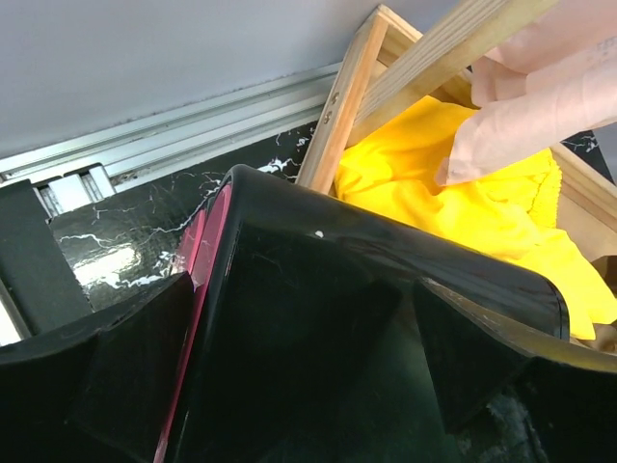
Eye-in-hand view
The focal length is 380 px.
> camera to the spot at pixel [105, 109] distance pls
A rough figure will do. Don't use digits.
Twenty-nine centimetres.
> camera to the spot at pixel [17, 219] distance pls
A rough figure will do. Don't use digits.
Twenty-six centimetres.
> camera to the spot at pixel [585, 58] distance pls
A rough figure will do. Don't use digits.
Twenty-three centimetres.
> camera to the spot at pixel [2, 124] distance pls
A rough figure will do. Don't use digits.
Twenty-six centimetres.
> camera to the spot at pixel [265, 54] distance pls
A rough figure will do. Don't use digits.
Thirty-three centimetres.
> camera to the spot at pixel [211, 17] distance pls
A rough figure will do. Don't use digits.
Twenty-five centimetres.
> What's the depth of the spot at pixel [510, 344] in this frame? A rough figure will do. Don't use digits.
Eight centimetres.
